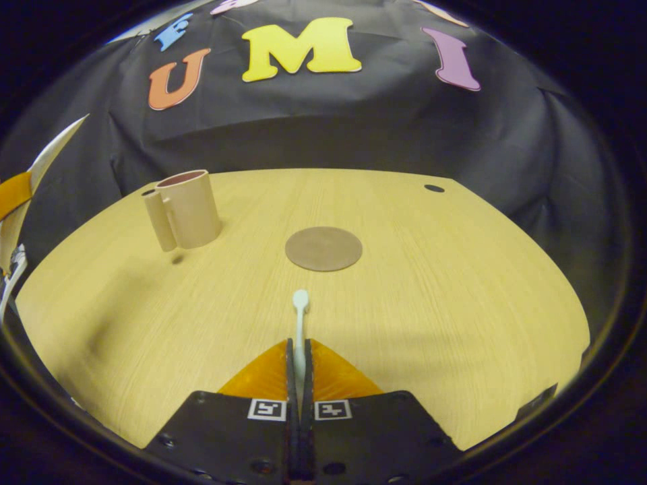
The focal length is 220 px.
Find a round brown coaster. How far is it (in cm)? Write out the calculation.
Location: (323, 248)
Edge pixels: (285, 249), (362, 249)
Apparent size = 362 − 285 = 77 px
Real size ≈ 9.1 cm
Distance from the camera = focal length × real size / apparent size = 220 × 9.1 / 77 = 26.0 cm
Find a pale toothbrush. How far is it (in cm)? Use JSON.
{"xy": [300, 316], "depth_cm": 16.3}
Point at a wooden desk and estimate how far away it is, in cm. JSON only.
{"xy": [443, 303], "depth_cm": 16.8}
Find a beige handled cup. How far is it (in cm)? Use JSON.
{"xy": [186, 209], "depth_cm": 23.3}
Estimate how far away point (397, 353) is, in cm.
13.3
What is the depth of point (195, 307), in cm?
18.1
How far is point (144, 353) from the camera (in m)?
0.129
